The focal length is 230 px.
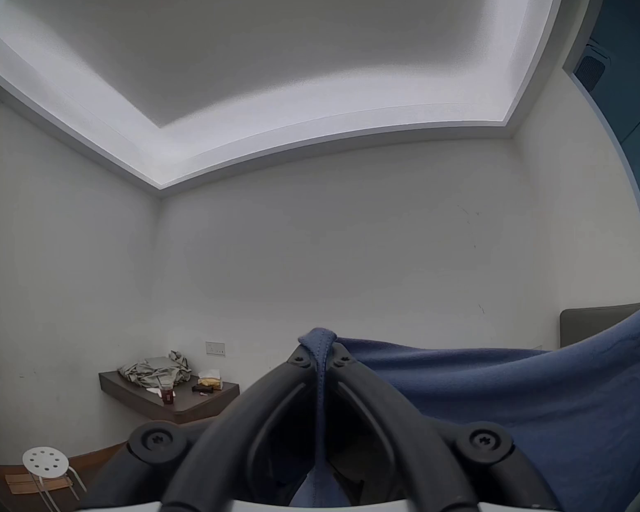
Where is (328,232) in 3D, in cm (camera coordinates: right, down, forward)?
(5.6, -15.1, 151.7)

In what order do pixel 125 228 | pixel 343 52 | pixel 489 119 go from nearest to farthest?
pixel 343 52
pixel 489 119
pixel 125 228

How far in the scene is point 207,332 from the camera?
62.20 inches

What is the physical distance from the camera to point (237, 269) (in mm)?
1619

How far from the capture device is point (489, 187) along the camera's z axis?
131.9 centimetres

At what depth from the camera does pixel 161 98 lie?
120.5 cm

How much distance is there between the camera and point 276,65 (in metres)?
1.17

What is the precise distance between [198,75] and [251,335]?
1.82 m

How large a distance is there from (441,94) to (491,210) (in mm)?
974

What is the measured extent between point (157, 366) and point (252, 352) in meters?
0.74

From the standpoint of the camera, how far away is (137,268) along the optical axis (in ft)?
5.39

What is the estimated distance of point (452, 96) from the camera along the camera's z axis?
137.0cm

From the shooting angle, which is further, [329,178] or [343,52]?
[329,178]

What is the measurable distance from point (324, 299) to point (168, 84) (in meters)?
1.85

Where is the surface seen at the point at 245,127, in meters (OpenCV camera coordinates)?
(-0.620, -1.056, 1.677)

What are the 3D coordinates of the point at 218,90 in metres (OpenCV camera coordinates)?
(-0.725, -1.164, 1.284)

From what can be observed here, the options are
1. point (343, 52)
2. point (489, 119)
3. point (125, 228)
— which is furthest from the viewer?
point (125, 228)

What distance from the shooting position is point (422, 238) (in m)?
1.37

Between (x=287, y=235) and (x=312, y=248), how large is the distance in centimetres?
20.8

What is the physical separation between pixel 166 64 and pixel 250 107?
2.382 feet

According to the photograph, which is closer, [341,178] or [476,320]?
[476,320]

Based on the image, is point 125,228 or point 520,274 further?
point 125,228

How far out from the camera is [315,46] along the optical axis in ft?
3.42
